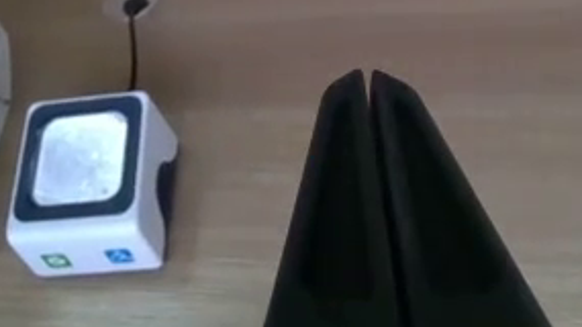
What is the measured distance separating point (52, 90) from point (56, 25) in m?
0.08

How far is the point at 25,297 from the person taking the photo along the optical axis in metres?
0.48

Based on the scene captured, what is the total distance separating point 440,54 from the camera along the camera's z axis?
20.97 inches

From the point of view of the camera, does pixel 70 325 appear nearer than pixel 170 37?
Yes

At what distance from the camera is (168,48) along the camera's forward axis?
58.6cm

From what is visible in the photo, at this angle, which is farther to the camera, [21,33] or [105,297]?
[21,33]

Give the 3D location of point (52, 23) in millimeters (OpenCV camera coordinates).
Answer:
(-225, -132, 629)

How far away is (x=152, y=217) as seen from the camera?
1.494ft

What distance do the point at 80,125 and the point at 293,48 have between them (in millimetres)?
188

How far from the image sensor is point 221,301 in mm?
451

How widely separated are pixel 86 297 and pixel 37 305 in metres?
0.04

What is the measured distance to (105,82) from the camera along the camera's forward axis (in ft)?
1.89

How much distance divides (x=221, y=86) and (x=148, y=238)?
0.523 feet

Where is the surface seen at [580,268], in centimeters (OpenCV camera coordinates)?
(18.4, 6.6, 42.4)

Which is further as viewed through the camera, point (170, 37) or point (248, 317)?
point (170, 37)

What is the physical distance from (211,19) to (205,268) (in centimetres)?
24.0

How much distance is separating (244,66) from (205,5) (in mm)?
88

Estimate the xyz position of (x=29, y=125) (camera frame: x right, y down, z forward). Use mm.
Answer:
(-184, -27, 475)

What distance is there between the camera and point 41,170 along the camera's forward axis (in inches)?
18.10

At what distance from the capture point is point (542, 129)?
480 mm

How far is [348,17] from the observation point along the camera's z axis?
569mm
